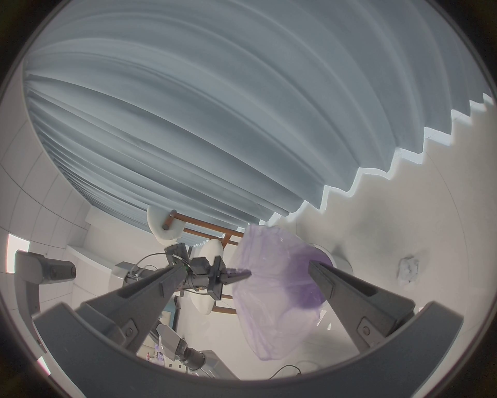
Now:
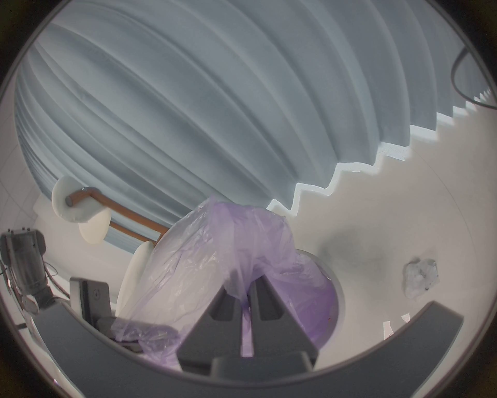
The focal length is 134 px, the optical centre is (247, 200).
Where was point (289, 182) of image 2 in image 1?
[317, 186]
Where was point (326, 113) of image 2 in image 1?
[342, 135]
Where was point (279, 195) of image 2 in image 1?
[309, 199]
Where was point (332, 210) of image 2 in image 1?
[352, 210]
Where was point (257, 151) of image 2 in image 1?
[290, 170]
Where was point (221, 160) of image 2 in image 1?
[263, 176]
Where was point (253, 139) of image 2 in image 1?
[286, 161]
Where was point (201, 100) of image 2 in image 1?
[244, 143]
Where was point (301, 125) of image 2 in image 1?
[321, 152]
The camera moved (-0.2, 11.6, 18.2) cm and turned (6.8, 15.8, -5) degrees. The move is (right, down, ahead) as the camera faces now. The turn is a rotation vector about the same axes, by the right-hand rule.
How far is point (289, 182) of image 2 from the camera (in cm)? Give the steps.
Match in image 1: (317, 186)
Lens distortion: too large to triangulate
Estimated depth ≈ 58.2 cm
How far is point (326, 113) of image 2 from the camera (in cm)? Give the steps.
Match in image 1: (342, 135)
Lens distortion: too large to triangulate
Estimated depth ≈ 35.6 cm
